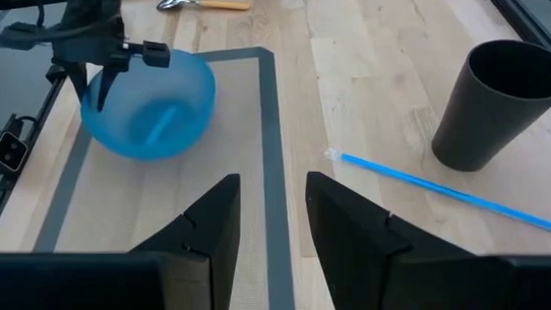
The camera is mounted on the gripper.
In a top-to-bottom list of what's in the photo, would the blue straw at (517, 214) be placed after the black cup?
Yes
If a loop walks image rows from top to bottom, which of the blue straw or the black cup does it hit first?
The black cup
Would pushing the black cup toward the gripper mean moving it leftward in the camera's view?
Yes
